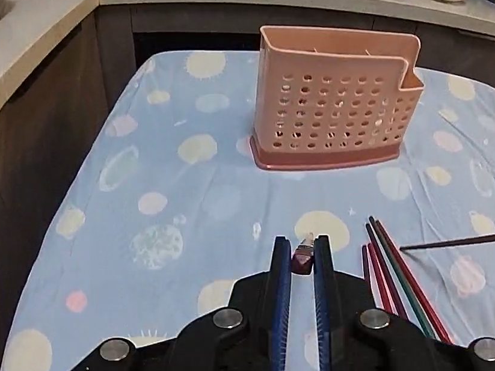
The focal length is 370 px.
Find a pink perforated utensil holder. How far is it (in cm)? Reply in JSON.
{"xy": [338, 95], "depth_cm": 36.5}
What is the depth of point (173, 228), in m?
0.33
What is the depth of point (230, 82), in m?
0.54
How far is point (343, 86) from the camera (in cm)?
35.9
